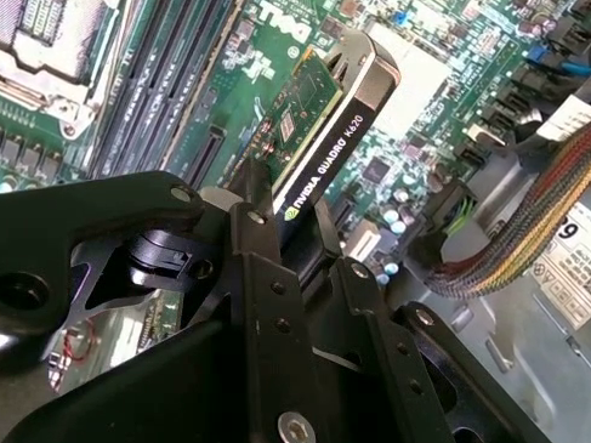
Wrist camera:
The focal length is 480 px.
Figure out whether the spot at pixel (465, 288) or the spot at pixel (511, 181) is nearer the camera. Pretty sure it's the spot at pixel (465, 288).
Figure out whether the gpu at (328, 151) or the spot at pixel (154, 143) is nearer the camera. Pretty sure it's the gpu at (328, 151).
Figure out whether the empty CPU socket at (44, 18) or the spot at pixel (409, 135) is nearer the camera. Pretty sure it's the empty CPU socket at (44, 18).
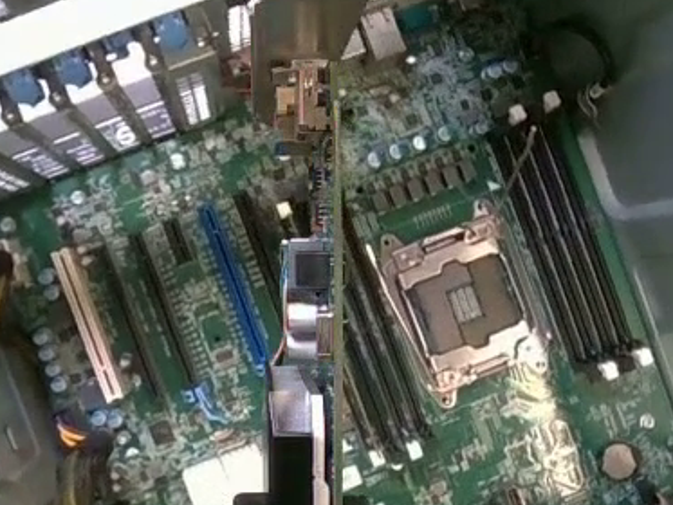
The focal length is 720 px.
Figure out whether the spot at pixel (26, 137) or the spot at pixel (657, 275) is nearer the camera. Pretty sure it's the spot at pixel (26, 137).
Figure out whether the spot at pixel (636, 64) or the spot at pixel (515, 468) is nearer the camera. Pretty sure it's the spot at pixel (636, 64).
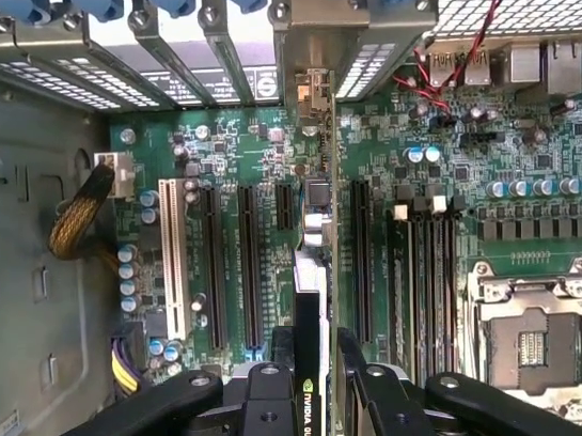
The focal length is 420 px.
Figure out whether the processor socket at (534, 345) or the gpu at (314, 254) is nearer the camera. Pretty sure it's the gpu.
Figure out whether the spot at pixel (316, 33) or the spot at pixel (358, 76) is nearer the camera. Pretty sure it's the spot at pixel (316, 33).
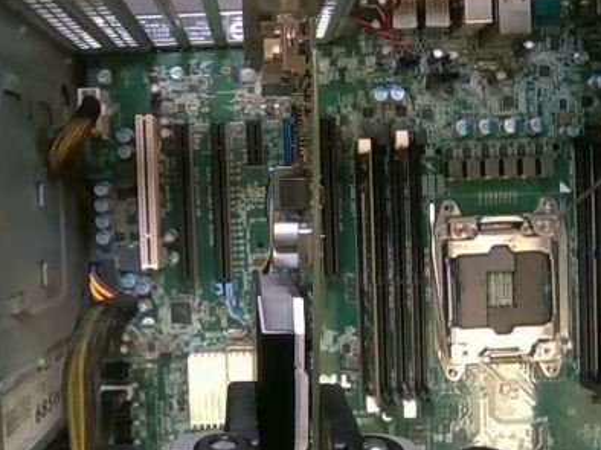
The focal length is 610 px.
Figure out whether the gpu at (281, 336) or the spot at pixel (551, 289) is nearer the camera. Pretty sure it's the gpu at (281, 336).
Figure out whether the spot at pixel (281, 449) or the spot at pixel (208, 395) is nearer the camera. Pretty sure it's the spot at pixel (281, 449).
